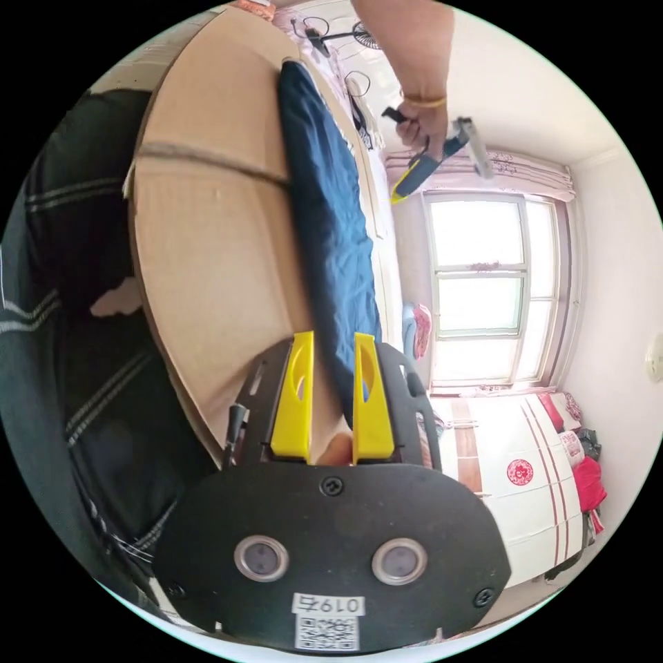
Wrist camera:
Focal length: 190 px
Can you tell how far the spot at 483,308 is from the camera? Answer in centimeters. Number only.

314.4

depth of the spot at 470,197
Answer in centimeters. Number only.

250.9

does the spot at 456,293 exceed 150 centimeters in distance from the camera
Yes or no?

yes

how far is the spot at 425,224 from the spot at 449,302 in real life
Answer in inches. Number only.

60.7

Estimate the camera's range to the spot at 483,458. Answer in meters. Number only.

2.036

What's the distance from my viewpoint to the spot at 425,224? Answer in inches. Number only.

113.0

